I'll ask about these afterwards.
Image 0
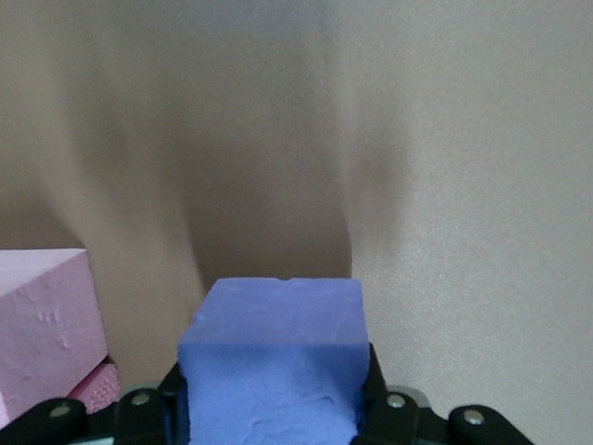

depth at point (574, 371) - 19.4 cm
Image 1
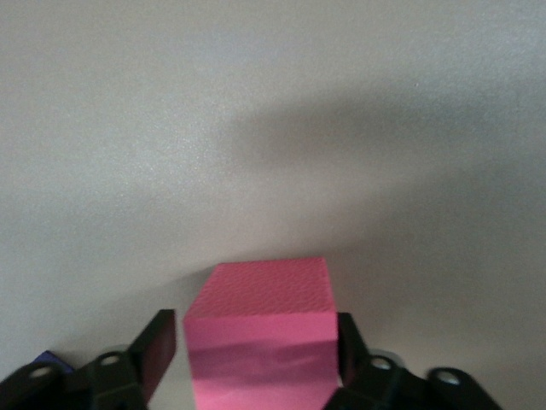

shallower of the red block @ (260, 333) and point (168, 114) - the red block @ (260, 333)
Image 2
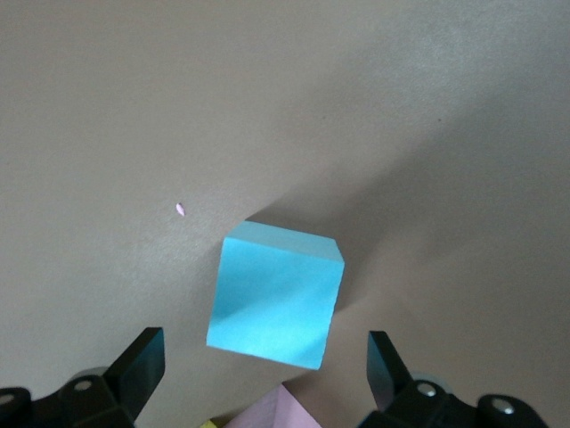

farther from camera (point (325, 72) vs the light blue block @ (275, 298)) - point (325, 72)
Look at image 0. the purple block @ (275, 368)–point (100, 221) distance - 12.4 cm
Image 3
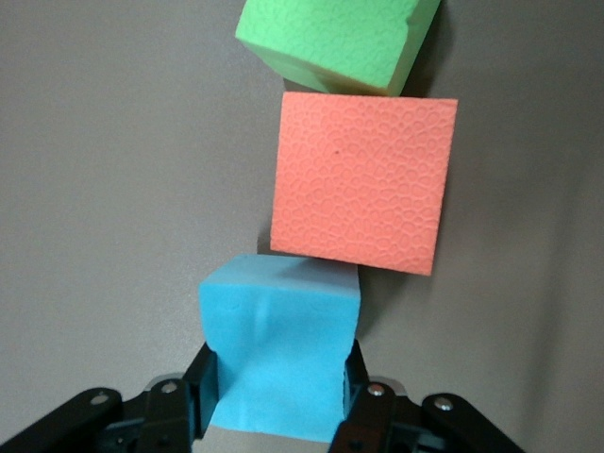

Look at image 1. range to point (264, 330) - 12.8 cm
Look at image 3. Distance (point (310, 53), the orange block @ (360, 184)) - 5.1 cm
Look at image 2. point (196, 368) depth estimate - 24.7 cm
